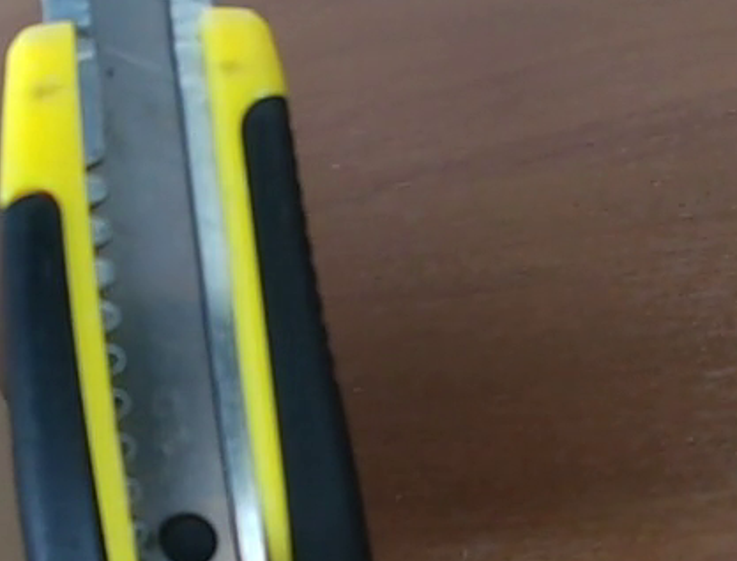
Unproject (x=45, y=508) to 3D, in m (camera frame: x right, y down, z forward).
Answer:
(-0.027, 0.020, 0.058)

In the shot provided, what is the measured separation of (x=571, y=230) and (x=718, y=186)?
52mm

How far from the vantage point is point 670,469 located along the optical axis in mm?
191

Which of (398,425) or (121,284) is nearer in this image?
(121,284)

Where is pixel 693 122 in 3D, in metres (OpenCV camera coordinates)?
(0.109, -0.052, 0.223)

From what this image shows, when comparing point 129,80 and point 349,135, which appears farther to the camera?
point 349,135

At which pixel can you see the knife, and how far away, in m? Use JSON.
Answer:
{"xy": [172, 430], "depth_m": 0.063}

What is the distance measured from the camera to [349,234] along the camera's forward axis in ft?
0.809

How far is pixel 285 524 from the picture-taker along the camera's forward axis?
61mm

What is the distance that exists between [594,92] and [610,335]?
0.083 m

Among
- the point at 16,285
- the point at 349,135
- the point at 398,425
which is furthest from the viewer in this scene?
the point at 349,135

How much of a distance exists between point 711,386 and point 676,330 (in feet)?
0.065

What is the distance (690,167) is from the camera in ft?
0.717

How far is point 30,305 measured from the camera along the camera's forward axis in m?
0.061

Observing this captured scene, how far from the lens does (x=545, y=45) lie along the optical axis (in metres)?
0.249

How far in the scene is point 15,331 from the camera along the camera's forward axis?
0.199ft

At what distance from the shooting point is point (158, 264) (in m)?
0.067

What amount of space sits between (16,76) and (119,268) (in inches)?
0.88
